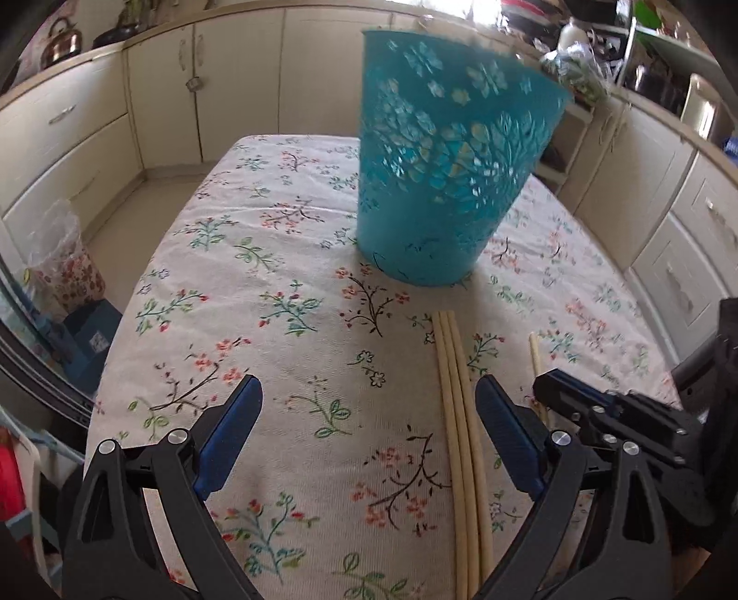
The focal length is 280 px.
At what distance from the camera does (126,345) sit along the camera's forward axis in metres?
0.128

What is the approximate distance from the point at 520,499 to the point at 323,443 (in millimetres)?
110

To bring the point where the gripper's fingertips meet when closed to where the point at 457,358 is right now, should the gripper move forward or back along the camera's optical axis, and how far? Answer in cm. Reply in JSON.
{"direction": "forward", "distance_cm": 3.2}

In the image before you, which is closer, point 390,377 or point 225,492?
point 225,492

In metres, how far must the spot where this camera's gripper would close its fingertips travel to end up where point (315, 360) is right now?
0.035

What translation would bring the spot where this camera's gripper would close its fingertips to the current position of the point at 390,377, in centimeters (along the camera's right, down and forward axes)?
(1.3, 0.8, 2.0)

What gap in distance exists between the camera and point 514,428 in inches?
3.02

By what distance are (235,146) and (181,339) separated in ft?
0.978

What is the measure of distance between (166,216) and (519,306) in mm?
1162

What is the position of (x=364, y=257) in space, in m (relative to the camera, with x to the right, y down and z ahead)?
(-0.002, -0.032, 0.212)

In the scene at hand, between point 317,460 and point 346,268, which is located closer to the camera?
point 317,460

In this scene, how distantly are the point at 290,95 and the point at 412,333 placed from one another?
106.3cm

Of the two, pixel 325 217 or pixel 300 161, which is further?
pixel 300 161

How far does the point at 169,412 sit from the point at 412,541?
0.445ft

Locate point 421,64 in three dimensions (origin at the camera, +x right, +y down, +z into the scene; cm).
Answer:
(2.4, -10.3, 9.2)

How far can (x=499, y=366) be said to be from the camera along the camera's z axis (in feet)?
0.538

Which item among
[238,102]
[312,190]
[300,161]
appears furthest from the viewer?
[238,102]

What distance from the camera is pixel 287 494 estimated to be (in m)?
0.102

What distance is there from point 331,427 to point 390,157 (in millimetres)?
143

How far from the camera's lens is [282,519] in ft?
0.306

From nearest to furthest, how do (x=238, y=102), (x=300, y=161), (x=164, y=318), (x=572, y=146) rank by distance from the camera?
(x=164, y=318), (x=300, y=161), (x=572, y=146), (x=238, y=102)

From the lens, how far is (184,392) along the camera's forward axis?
12.2 cm

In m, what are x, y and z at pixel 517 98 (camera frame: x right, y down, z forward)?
(0.067, -0.090, 0.089)

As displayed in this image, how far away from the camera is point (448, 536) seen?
0.095 meters

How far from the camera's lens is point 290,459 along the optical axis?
0.373ft

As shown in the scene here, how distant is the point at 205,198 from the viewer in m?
0.232

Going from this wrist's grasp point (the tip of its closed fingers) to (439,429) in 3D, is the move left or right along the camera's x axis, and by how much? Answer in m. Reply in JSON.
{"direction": "right", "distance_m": 0.038}
